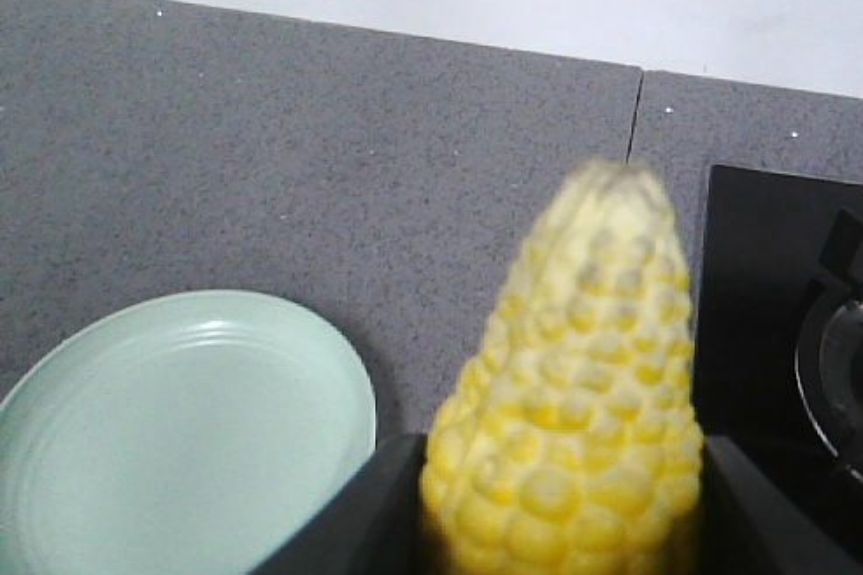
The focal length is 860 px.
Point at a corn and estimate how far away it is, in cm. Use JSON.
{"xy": [558, 477], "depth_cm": 9.4}
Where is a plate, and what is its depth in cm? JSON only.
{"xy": [197, 423], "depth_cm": 47.6}
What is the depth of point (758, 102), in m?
0.686
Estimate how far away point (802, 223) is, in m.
0.597
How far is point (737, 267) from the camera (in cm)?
56.9
